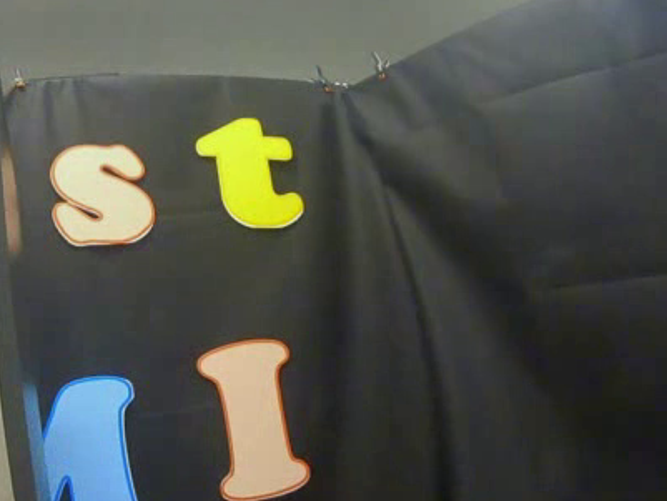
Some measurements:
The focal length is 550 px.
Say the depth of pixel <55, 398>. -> It's roughly 71.3 cm from the lens.
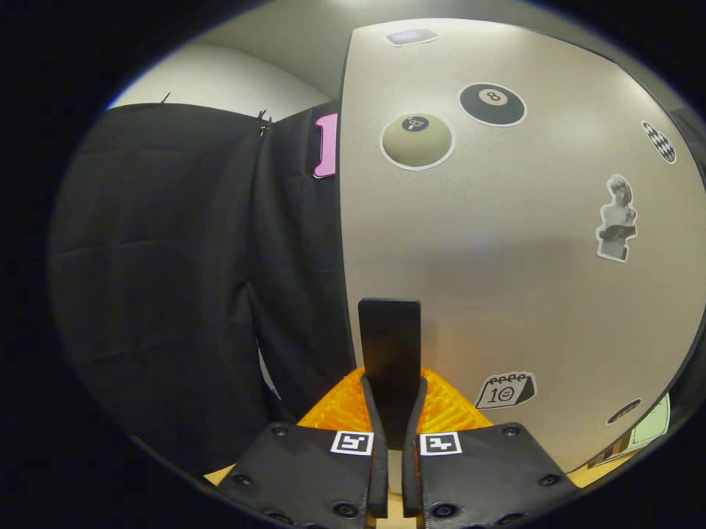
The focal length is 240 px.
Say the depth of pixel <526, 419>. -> It's roughly 10.9 cm from the lens.
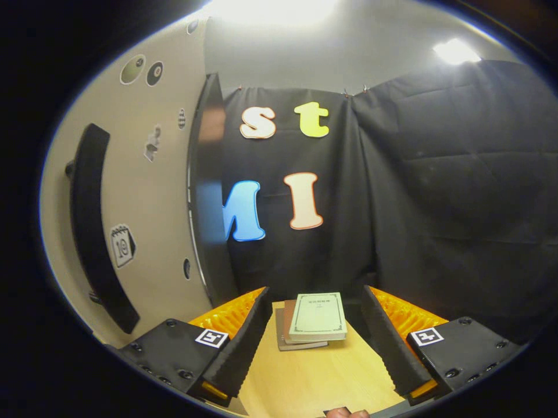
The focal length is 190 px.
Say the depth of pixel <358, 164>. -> It's roughly 94.2 cm from the lens.
